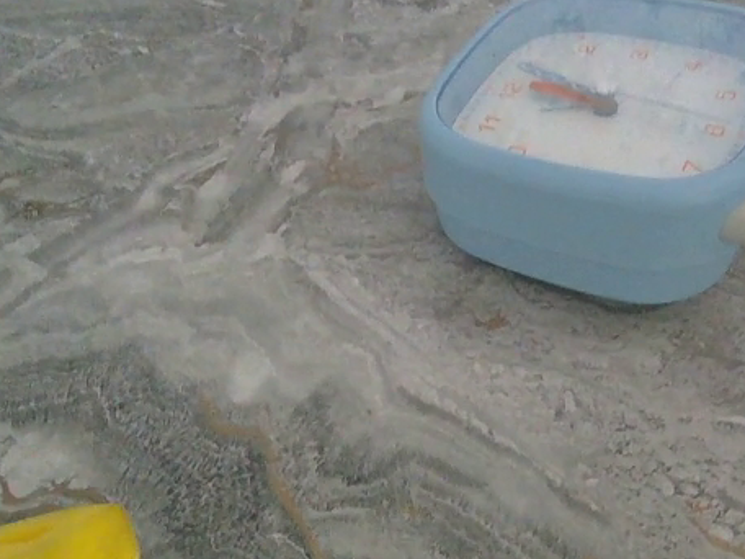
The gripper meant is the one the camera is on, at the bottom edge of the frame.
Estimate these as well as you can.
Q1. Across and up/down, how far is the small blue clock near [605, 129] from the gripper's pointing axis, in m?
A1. It's 0.040 m right and 0.040 m up.

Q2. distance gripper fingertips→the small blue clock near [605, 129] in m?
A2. 0.117 m from the fingertips.

